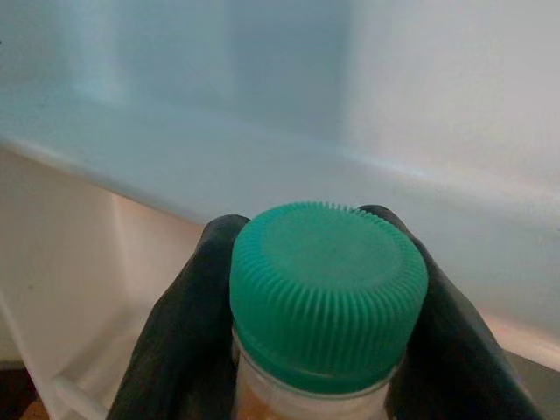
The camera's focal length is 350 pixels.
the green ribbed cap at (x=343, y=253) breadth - 3.2 cm
